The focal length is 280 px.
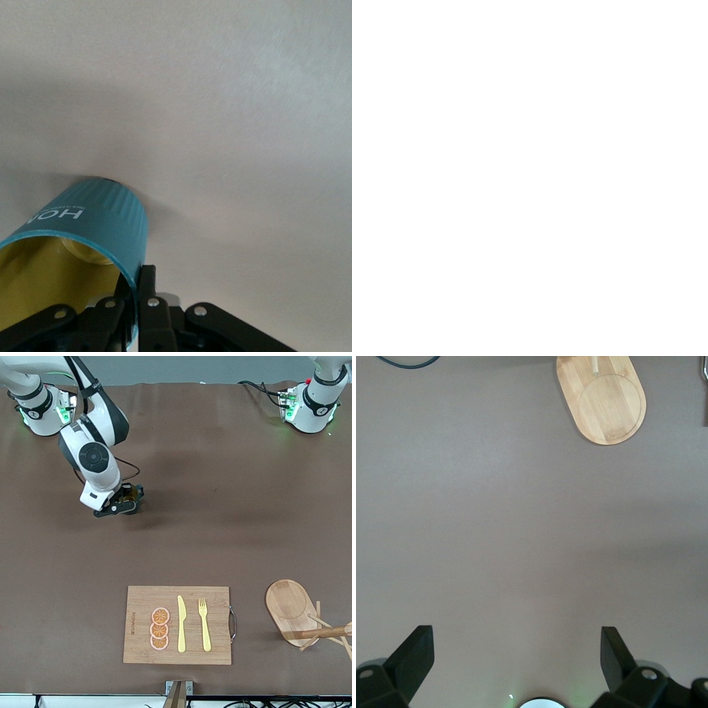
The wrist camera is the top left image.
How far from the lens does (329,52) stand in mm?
200

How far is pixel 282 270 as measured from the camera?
0.254 metres

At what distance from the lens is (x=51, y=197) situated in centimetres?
21.7

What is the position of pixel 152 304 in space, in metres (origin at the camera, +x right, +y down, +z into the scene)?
(-0.010, 0.053, 0.115)

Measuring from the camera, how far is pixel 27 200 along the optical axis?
8.49 inches

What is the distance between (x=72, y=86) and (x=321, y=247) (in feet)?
0.783

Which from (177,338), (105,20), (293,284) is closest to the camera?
(177,338)

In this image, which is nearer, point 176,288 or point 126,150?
point 126,150

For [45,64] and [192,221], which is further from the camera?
[192,221]

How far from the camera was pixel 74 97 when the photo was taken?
195 millimetres

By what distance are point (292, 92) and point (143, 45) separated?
109mm

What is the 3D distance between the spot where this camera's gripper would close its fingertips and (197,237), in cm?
8.5

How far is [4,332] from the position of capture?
95 mm

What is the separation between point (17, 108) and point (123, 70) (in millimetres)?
80

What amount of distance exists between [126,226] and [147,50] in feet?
0.385

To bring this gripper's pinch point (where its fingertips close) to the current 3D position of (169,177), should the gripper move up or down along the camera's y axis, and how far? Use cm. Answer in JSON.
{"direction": "up", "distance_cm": 5.9}

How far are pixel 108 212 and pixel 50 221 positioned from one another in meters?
0.034

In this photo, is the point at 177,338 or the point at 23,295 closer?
the point at 177,338

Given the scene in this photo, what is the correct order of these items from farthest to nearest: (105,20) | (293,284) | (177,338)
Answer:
(293,284) > (105,20) > (177,338)

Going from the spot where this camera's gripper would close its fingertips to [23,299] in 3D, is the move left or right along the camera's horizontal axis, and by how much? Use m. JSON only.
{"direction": "left", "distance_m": 0.064}

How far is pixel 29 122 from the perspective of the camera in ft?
0.648

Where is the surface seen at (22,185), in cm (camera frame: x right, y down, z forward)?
(-11.9, 0.8, 21.2)

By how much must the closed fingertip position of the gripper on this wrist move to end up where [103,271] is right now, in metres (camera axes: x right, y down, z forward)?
(-0.033, 0.012, 0.048)

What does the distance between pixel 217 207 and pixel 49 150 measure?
0.137m

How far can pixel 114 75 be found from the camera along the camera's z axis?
19.3 centimetres

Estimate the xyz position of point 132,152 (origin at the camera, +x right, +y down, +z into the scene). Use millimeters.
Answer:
(-33, -17, 211)

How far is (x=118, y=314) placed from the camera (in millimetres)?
109
